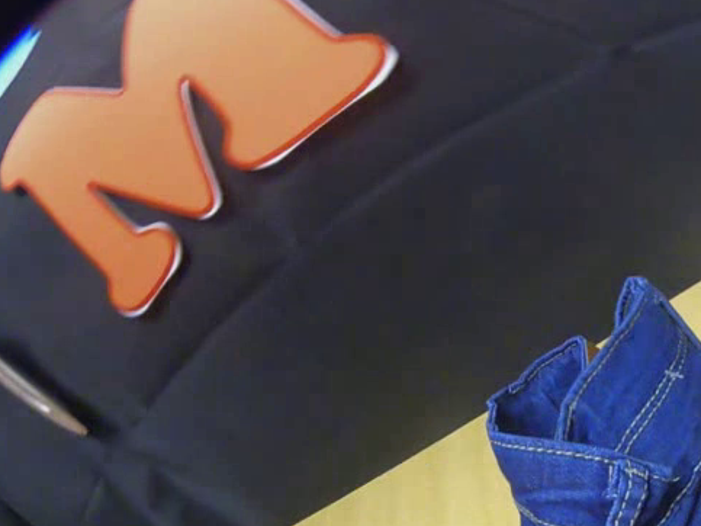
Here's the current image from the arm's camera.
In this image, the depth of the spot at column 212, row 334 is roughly four hundred seventy-three millimetres.
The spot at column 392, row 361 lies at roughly four hundred seventy-four millimetres from the camera.
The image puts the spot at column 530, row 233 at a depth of three hundred ninety millimetres.
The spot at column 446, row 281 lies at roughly four hundred twenty-two millimetres from the camera.
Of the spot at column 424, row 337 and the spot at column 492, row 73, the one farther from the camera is the spot at column 424, row 337.
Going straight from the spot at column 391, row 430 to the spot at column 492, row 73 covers four hundred forty-nine millimetres.
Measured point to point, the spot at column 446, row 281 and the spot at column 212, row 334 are two hundred fifty millimetres apart.
